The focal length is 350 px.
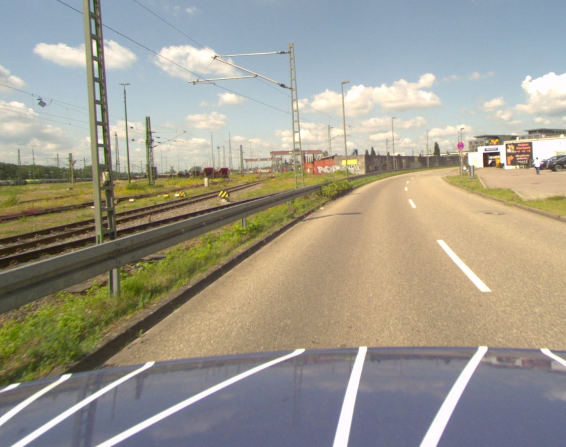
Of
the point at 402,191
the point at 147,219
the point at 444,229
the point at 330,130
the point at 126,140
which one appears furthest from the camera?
the point at 330,130

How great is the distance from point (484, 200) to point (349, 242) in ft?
32.2

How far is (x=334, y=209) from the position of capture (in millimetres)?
14130

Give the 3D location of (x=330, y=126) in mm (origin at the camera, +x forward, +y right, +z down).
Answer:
(47272, 6629, -13222)

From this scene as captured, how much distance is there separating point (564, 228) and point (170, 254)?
8.60m

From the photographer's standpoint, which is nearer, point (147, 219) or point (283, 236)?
point (283, 236)

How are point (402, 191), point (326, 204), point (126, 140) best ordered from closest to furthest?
point (326, 204), point (402, 191), point (126, 140)

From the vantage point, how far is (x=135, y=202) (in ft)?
91.3

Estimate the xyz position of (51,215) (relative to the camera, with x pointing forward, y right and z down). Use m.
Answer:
(23.09, -12.20, -0.70)

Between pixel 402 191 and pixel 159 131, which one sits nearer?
pixel 402 191

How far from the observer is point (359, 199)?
17.0 meters

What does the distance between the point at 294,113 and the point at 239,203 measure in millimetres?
6390

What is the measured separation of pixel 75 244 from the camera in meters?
12.2

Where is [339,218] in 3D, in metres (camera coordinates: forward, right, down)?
(11.63, 1.93, -0.16)

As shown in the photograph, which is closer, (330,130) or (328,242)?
(328,242)

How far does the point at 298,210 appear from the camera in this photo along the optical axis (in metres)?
12.7

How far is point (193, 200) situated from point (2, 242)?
13965 mm

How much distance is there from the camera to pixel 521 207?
418 inches

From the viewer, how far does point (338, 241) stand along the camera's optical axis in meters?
8.15

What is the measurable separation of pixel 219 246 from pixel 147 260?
376 cm

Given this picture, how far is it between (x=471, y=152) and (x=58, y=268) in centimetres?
7676

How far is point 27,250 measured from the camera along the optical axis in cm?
1140

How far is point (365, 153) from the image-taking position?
66175mm
